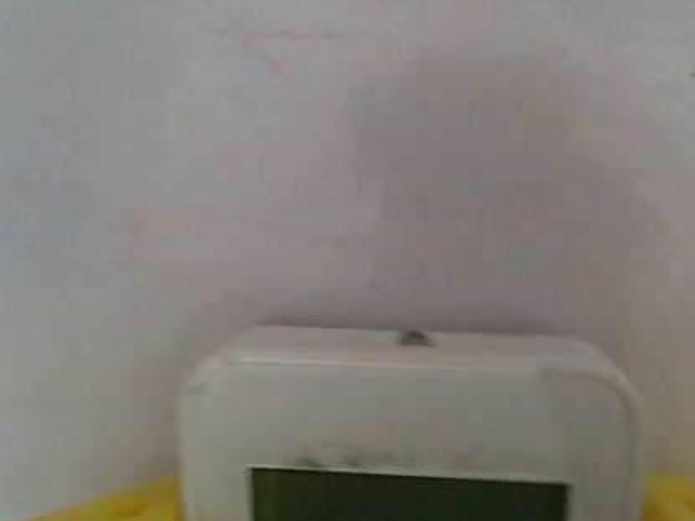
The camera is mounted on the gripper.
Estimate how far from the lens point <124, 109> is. approximately 9.1 centimeters
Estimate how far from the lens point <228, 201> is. approximately 9.1 centimeters
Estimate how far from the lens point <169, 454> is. approximately 10.0 centimeters
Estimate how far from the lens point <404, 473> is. approximately 7.4 centimeters
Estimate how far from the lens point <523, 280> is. approximately 8.7 centimeters
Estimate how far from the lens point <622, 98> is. approximately 8.1 centimeters
